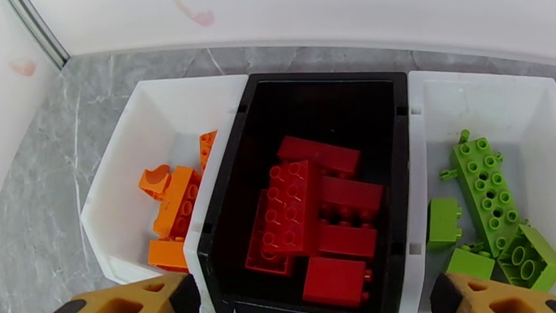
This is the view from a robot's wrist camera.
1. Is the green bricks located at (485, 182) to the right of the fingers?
Yes.
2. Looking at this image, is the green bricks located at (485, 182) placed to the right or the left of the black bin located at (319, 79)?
right
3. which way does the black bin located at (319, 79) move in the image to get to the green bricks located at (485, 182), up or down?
down
